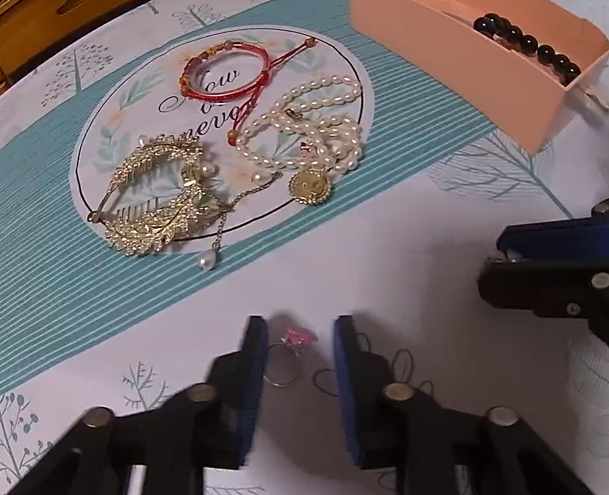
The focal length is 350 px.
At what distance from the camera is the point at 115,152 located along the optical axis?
193mm

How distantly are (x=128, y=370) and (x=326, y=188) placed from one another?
12.2 centimetres

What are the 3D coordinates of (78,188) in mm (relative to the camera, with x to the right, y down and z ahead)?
(-142, -36, 184)

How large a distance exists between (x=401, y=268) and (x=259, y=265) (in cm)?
6.0

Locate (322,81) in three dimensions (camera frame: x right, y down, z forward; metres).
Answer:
(0.011, -0.101, 0.197)

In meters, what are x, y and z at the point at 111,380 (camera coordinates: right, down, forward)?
(-0.086, 0.060, 0.131)

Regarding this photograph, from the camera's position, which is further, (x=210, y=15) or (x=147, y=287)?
(x=210, y=15)

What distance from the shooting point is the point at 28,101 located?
0.839 ft

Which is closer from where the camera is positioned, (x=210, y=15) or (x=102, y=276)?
(x=102, y=276)

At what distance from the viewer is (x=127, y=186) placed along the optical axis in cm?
17.9

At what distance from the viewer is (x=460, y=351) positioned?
4.88 inches

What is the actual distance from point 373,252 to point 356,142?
58mm

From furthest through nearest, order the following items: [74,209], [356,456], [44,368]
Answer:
[74,209] > [44,368] > [356,456]

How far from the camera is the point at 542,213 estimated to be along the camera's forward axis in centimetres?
14.5

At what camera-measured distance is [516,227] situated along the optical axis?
12.7cm

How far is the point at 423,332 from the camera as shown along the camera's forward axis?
0.425ft

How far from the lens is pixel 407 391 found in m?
0.080

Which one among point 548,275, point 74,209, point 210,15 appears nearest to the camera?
point 548,275

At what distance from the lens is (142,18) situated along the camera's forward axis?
294 mm

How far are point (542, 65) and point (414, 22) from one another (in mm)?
117

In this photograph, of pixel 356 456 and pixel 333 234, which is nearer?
pixel 356 456

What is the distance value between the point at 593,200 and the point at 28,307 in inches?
12.80

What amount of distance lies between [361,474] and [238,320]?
0.258 ft
